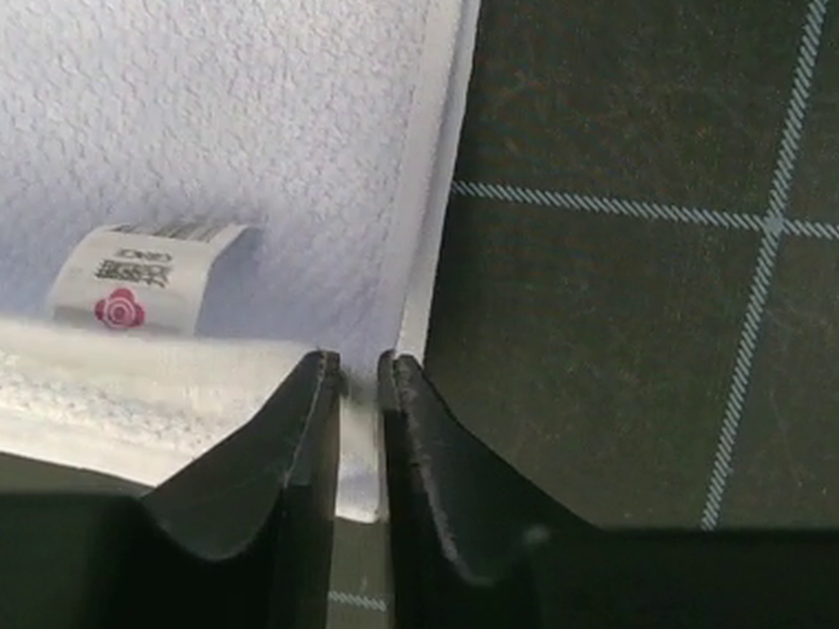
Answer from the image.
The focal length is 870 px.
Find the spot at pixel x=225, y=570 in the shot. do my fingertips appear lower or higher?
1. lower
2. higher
2. higher
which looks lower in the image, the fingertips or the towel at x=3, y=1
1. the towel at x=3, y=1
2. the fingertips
2. the fingertips
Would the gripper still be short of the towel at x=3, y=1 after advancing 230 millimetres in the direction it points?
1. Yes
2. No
2. No
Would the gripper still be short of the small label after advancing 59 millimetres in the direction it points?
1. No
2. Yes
1. No
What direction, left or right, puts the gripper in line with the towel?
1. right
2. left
2. left
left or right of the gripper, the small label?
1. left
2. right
1. left
